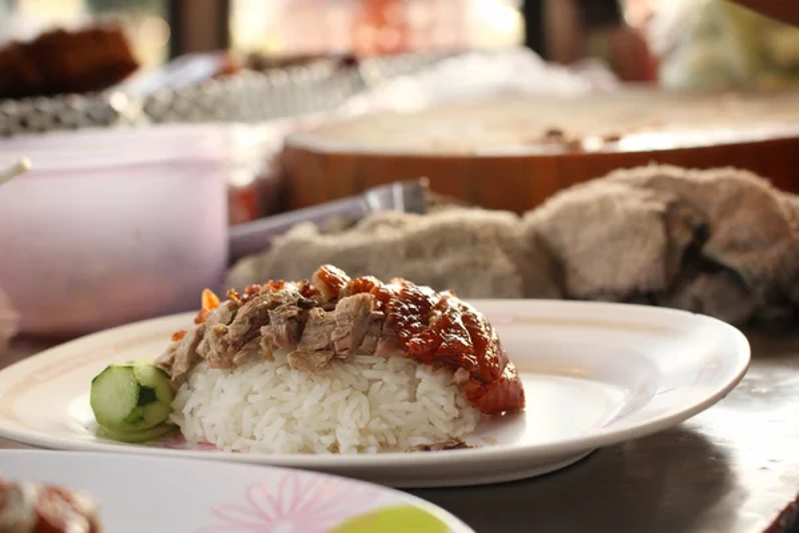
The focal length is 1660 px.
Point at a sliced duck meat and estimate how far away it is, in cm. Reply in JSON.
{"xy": [352, 321], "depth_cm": 57.0}
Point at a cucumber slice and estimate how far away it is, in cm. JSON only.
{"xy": [131, 397], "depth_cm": 57.8}
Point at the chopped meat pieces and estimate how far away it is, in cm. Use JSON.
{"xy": [352, 332], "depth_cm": 56.8}
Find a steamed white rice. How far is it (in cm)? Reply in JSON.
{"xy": [324, 407], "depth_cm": 56.7}
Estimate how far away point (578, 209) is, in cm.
77.6
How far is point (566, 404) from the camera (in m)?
0.62
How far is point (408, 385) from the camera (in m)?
0.58
